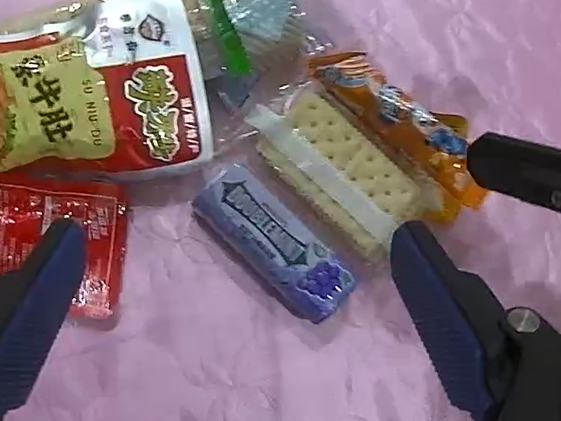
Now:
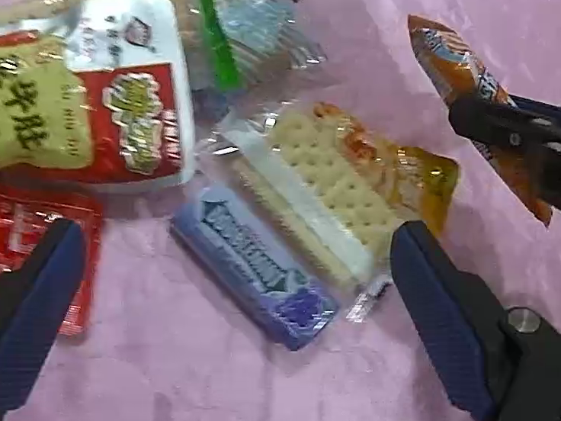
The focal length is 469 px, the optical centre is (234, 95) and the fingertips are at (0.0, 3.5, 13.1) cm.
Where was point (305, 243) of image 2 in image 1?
[328, 215]
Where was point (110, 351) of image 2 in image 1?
[138, 333]
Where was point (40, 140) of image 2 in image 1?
[65, 133]
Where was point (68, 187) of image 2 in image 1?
[94, 176]
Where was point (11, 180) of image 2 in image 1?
[39, 173]
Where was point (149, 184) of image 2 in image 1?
[170, 169]
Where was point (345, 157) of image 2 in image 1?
[361, 132]
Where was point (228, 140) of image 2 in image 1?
[248, 123]
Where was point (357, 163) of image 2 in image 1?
[374, 136]
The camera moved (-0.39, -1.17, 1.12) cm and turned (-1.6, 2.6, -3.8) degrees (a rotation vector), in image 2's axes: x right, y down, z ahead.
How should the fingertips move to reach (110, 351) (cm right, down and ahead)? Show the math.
Match in image 1: (138, 333)
Lens distortion: too large to triangulate
Estimated depth ≈ 16.1 cm
Right of the camera ≈ -4.9 cm
Down from the camera ≈ 10.2 cm
From the fingertips = (right, down, depth) − fingertips = (-4.9, 10.2, 16.1) − (0.0, 3.5, 13.1) = (-4.9, 6.7, 3.0) cm
Would the fingertips close on that exact spot? no
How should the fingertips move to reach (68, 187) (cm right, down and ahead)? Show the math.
Match in image 1: (94, 176)
Lens distortion: small
Without the rotation = (94, 176) rotated by (1.6, -2.6, 3.8) degrees = (66, 153)
Shift in y = 153 − 187 = -34 px
Pixels from centre = 153 − 95 = 58 px
Depth = (focal length × move down − pixels from centre × move ahead) ÷ shift = (469 × (-1.17) − 58 × 1.12) ÷ (-34) = (-548.73 − 64.96) ÷ (-34) = -613.69 ÷ (-34) = 18.0 cm
Right of the camera ≈ -6.8 cm
Down from the camera ≈ 3.8 cm
From the fingertips = (right, down, depth) − fingertips = (-6.8, 3.8, 18.0) − (0.0, 3.5, 13.1) = (-6.8, 0.3, 4.9) cm
Would the fingertips close on that exact spot? no
